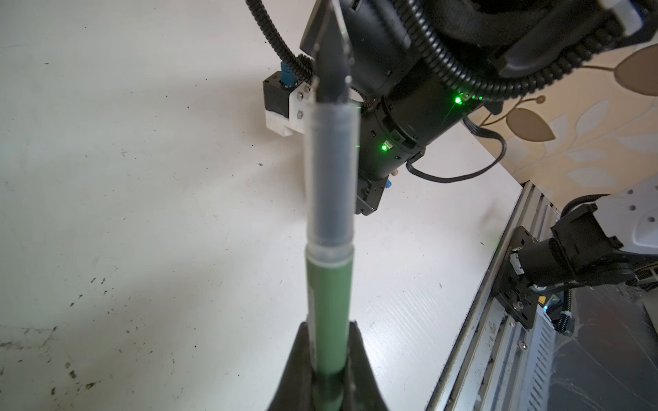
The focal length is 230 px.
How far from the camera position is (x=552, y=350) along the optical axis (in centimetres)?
34.1

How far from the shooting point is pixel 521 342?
1.059ft

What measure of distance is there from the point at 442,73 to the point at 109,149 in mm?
310

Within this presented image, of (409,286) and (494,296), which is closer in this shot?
(409,286)

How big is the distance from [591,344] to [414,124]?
50.8 centimetres

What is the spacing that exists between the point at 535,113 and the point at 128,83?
78.7cm

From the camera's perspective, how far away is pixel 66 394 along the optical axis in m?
0.15

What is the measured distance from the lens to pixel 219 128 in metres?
0.30

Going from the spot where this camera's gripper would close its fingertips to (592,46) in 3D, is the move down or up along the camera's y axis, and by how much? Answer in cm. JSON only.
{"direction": "up", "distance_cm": 11.3}

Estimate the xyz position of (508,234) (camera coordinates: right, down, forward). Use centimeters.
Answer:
(34.7, 5.3, 44.4)

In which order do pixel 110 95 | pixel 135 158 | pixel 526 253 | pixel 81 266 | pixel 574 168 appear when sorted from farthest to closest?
pixel 574 168 > pixel 526 253 > pixel 110 95 > pixel 135 158 > pixel 81 266

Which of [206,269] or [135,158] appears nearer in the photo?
[206,269]

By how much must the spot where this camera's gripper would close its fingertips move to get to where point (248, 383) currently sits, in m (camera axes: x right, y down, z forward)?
(-0.067, 0.090, 0.100)

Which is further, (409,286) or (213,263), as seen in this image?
(409,286)

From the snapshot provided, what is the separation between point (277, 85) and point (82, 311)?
0.775ft

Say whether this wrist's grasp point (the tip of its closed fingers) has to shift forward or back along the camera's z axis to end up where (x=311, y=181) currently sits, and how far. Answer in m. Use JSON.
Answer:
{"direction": "back", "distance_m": 0.045}

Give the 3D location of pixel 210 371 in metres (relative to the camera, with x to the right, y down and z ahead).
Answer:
(-0.097, 0.128, 0.188)

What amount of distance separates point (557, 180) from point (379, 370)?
2.125 feet

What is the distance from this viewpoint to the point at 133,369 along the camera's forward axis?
172 millimetres

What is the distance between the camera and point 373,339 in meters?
0.25

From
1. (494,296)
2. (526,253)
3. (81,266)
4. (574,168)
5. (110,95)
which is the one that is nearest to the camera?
(81,266)

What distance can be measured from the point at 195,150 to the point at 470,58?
0.28 m

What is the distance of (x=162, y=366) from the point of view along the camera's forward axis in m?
0.18

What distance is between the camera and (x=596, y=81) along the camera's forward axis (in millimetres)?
468

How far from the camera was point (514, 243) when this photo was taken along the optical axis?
42.6 cm

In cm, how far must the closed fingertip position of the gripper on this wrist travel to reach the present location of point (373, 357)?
18.5

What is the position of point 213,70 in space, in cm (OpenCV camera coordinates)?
(-17.4, -19.0, 34.6)
